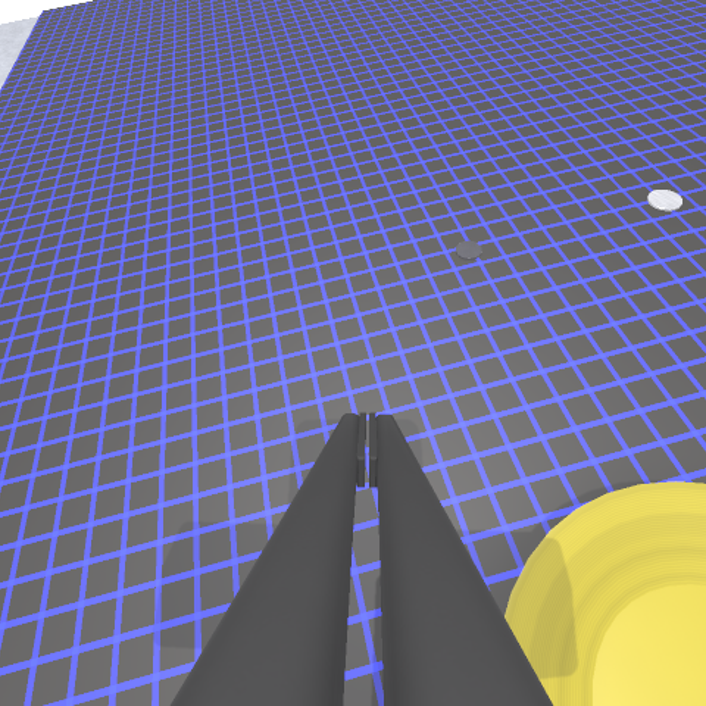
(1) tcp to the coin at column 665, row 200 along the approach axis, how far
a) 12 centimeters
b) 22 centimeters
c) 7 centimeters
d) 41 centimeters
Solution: b
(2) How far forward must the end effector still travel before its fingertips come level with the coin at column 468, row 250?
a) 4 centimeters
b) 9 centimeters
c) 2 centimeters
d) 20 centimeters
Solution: d
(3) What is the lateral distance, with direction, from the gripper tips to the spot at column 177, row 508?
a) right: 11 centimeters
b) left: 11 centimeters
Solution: b
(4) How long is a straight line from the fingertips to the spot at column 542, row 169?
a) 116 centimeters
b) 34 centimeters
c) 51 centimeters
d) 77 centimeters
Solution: b
